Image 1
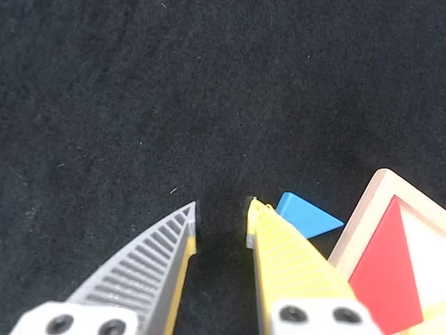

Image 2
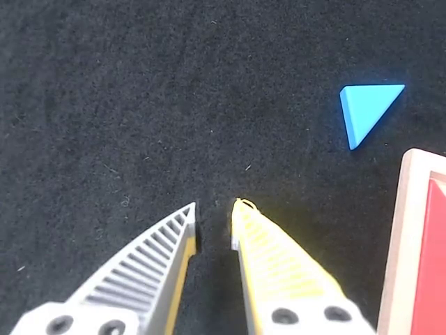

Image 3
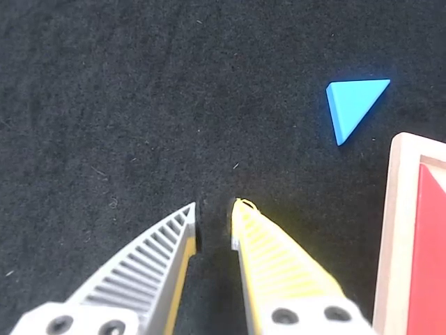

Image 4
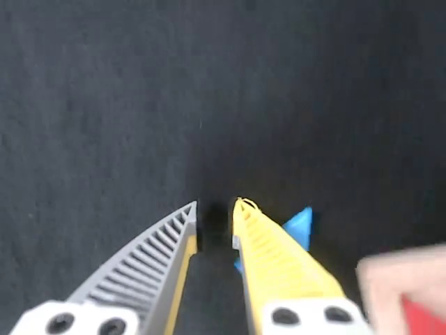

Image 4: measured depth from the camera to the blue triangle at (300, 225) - 10.7 cm
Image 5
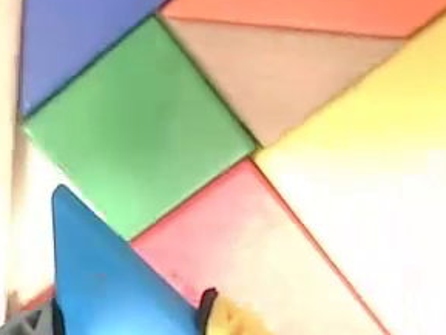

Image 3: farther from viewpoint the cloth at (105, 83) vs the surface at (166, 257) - the cloth at (105, 83)
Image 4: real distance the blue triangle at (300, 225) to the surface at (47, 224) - 9.8 cm
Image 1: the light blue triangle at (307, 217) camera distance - 15.5 cm
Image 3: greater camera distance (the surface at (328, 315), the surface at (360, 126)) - the surface at (360, 126)
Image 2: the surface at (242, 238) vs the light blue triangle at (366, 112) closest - the surface at (242, 238)
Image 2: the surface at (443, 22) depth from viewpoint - 19.3 cm
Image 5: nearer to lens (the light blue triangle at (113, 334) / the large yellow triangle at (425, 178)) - the light blue triangle
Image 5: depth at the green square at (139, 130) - 14.6 cm
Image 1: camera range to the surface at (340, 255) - 15.1 cm
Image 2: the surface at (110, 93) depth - 17.3 cm
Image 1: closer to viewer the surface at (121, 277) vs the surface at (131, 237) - the surface at (121, 277)
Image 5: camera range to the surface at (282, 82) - 14.8 cm
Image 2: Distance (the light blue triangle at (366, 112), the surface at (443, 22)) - 9.2 cm
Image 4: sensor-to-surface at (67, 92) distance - 12.2 cm
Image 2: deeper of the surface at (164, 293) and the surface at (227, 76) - the surface at (227, 76)
